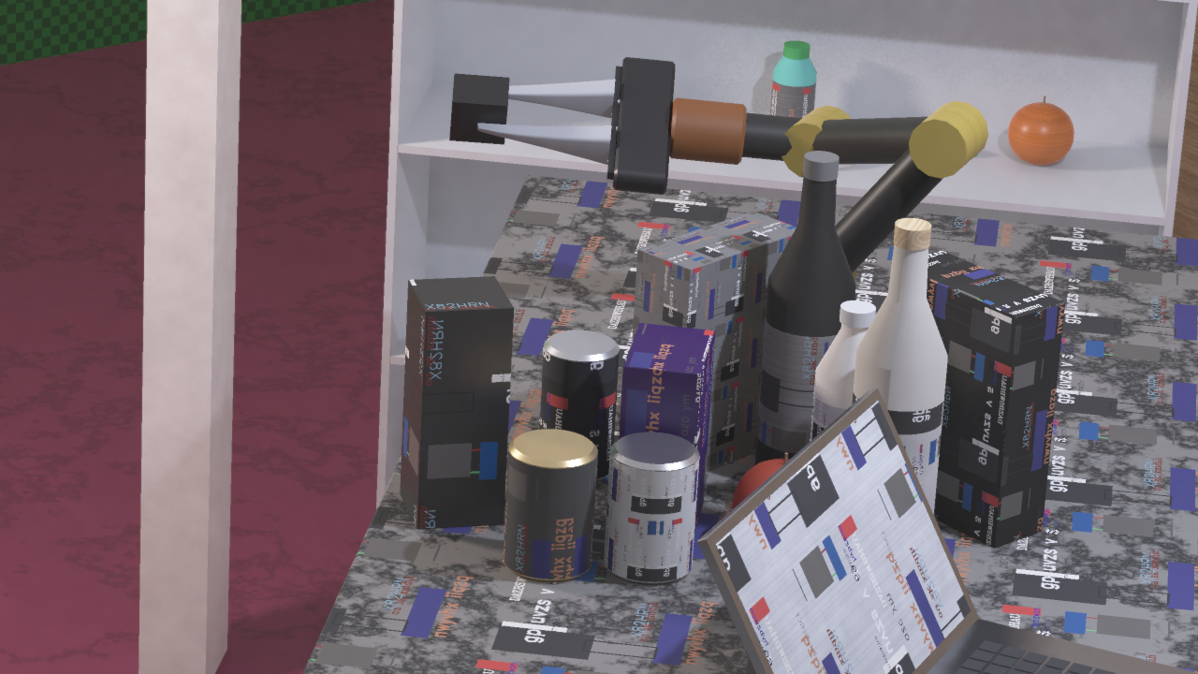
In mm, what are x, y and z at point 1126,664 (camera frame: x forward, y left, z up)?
(3403, -423, -262)

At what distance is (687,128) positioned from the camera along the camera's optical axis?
3.878 meters

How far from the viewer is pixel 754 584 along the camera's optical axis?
318.9cm

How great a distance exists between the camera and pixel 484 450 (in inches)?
141.10

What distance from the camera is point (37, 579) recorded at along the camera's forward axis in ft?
17.864

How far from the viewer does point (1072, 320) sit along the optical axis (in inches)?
162.37

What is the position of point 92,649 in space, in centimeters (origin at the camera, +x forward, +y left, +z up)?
(527.0, 63.0, -38.8)

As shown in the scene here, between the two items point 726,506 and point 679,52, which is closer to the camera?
point 726,506

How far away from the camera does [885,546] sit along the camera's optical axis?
3373 mm

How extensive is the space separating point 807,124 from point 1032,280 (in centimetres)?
44.3

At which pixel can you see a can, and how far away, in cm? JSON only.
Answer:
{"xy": [549, 505], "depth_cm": 348.4}

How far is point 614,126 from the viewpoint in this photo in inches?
153.34

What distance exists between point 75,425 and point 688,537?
8.271 ft

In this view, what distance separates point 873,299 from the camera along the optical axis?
415.0 centimetres

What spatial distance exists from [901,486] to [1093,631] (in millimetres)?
211

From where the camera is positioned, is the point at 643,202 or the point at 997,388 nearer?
the point at 997,388

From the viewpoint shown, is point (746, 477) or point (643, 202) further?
point (643, 202)

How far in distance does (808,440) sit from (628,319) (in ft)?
1.393
